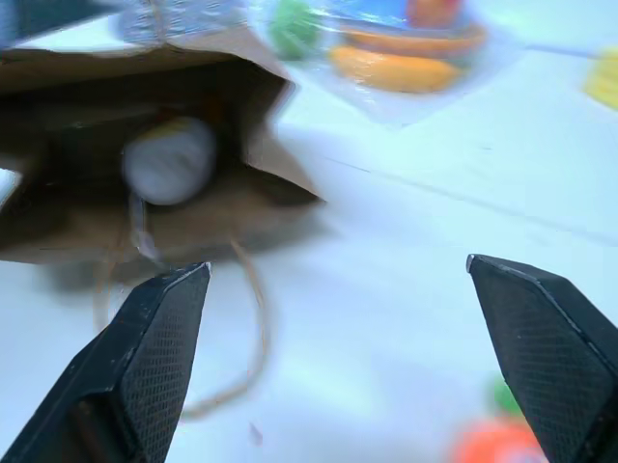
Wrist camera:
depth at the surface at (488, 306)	94 mm
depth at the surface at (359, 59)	447 mm
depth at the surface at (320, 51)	480 mm
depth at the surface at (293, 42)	481 mm
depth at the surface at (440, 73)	440 mm
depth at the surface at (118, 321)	68 mm
